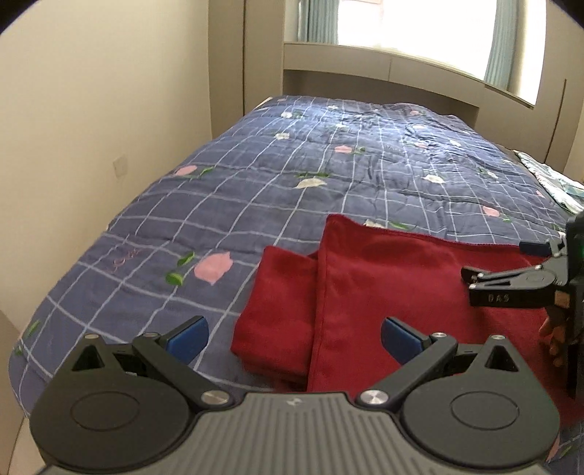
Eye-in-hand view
Tell me how far into the scene the spot at pixel column 162, row 105 sits, measured from the camera. (Unit: cm) Tell me briefly.
It's about 124.4 cm away.
Tell me whether the blue checked quilt located at column 256, row 175 is closer to the camera than the red garment located at column 383, row 292. Write 1 for yes and 0 for no.
0
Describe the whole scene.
A bed stands against the far wall under a bright window, covered with a dark blue quilt that has pale lines and a pattern of leaves and pink and pale patches. A dark red piece of clothing is spread over the near part of the bed. Two black gripper fingers with blue parts reach in from the bottom, and part of a black robotic device shows on the right.
Could you estimate how far the spot at pixel column 232, row 167 is from the camera (cm)? Tell me briefly.
About 49.1 cm.
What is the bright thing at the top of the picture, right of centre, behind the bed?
A window with curtains
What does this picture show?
It shows a robot gripper in front of a bed with a dark red garment lying on its blue patterned cover.
What depth would a depth sensor at the camera report for the spot at pixel column 481, row 56 (cm)? Tell me briefly.
141.4 cm.
